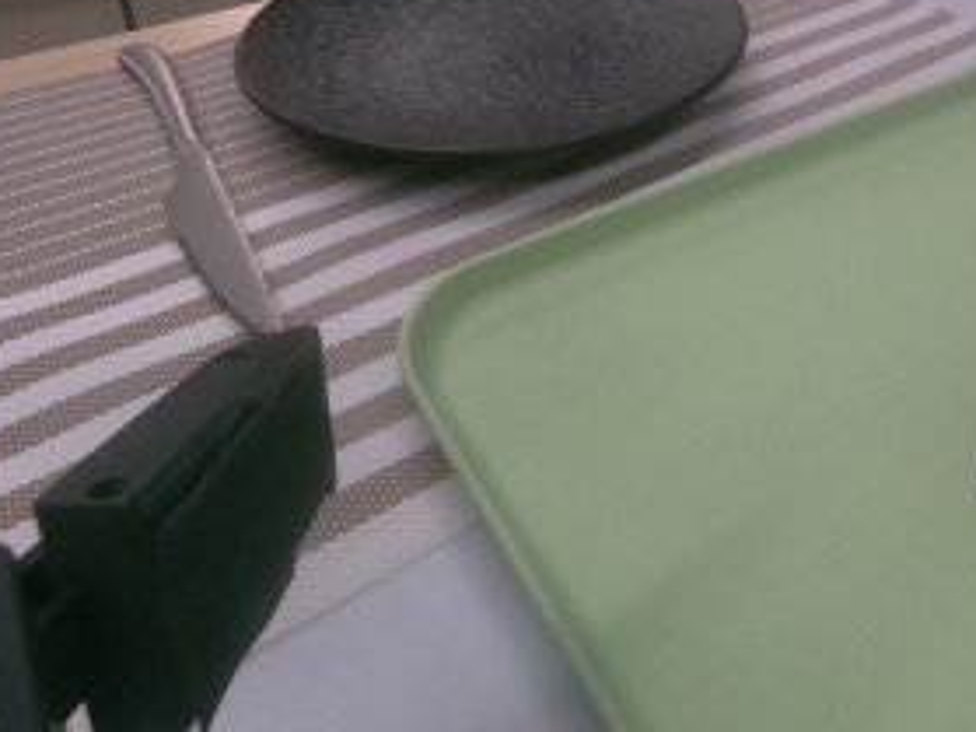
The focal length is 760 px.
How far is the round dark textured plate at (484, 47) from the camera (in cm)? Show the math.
Real size ≈ 20.2 cm
Opposite edges: (235, 65), (745, 29)
Size in pixels = √((745 − 235)² + (65 − 29)²) = 511 px
Distance = focal length × real size ÷ size in pixels = 760 × 20.2 ÷ 511 = 30.0 cm
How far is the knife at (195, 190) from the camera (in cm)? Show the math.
Real size ≈ 1.8 cm
Opposite edges: (166, 204), (217, 181)
Size in pixels = √((217 − 166)² + (204 − 181)²) = 56 px
Distance = focal length × real size ÷ size in pixels = 760 × 1.8 ÷ 56 = 24.4 cm
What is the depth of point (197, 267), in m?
0.239
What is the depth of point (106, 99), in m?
0.321
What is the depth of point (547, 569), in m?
0.163
